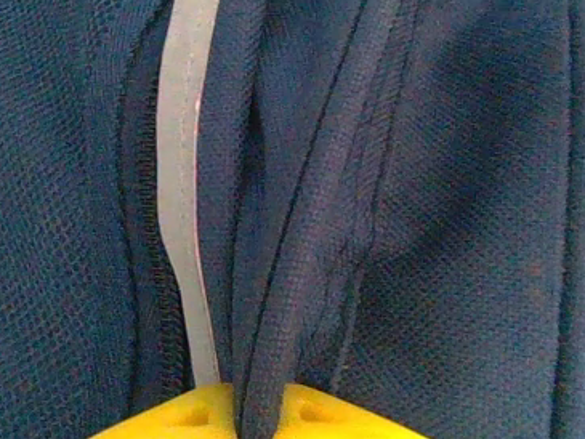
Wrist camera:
Seen from the camera, the spot at pixel (398, 370) lies at a depth of 9 cm.
From the look of it, the spot at pixel (225, 130) is 9 cm from the camera.
Looking through the camera, the spot at pixel (462, 285) is about 10 cm away.
The z-distance from the camera to the spot at pixel (584, 104) is 11 cm.
